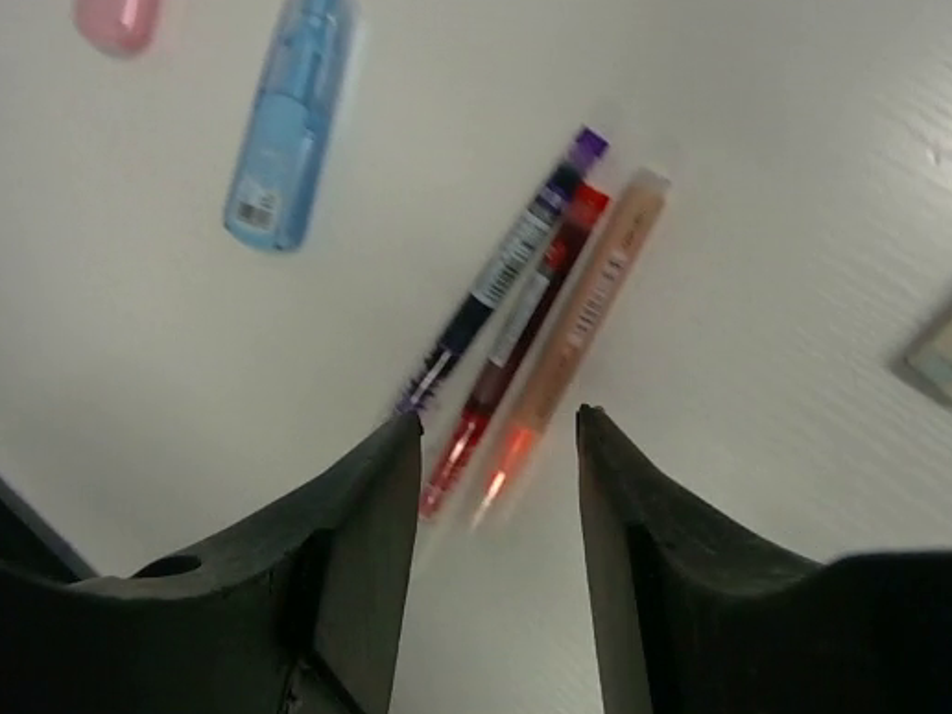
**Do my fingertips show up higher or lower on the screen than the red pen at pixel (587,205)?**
lower

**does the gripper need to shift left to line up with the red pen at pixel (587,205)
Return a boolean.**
false

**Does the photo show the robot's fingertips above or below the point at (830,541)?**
above

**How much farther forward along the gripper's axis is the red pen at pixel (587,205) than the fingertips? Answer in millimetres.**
79

